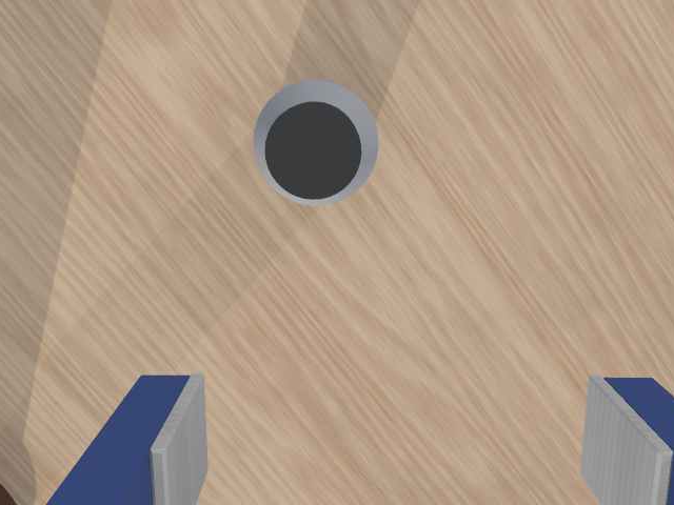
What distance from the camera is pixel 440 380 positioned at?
32.6cm

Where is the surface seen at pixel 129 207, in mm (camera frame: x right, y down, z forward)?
(-95, -20, 305)

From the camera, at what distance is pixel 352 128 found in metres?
0.20

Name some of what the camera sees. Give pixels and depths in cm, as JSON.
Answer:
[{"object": "bottle", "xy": [315, 142], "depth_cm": 20.6}]

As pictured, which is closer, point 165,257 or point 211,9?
point 211,9

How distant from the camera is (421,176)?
0.30m

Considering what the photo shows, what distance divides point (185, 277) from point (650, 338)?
0.22 meters

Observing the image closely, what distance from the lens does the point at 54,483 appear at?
0.34m

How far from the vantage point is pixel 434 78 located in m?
0.29

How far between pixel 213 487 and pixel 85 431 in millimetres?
69

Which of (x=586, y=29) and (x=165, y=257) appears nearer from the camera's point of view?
(x=586, y=29)

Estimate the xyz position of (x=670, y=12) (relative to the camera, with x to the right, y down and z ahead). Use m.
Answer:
(0.143, -0.103, 0.285)

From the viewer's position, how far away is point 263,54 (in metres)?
0.29

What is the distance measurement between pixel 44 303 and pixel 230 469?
122 mm

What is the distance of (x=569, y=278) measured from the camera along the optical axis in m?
0.31

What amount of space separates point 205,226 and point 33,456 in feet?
0.49

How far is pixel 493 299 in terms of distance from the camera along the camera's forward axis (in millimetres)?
316
